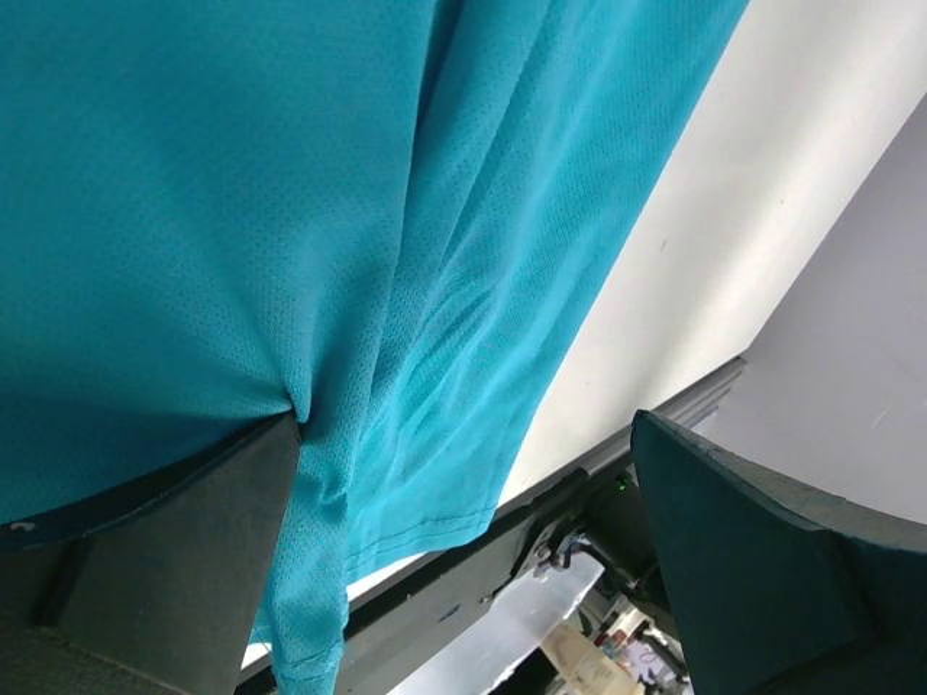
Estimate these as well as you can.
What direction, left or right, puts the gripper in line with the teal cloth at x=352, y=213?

left

